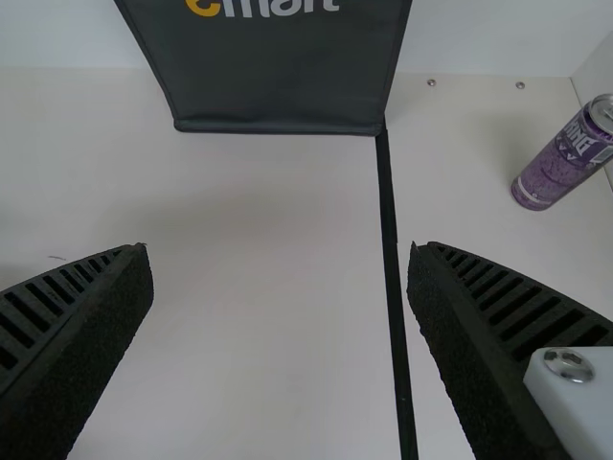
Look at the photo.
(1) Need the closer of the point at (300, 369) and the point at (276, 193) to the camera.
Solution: point at (300, 369)
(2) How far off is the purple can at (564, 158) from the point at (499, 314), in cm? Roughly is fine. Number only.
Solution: 42
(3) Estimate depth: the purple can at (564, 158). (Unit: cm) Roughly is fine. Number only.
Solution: 41
